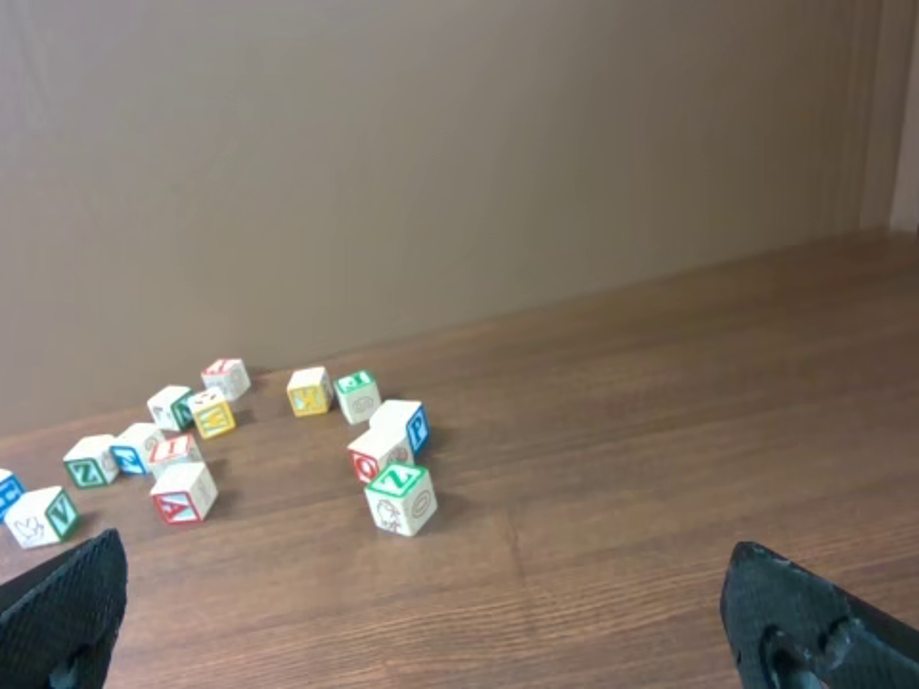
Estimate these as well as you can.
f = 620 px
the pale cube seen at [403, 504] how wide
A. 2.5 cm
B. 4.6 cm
B
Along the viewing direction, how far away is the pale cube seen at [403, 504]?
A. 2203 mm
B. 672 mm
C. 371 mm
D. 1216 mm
C
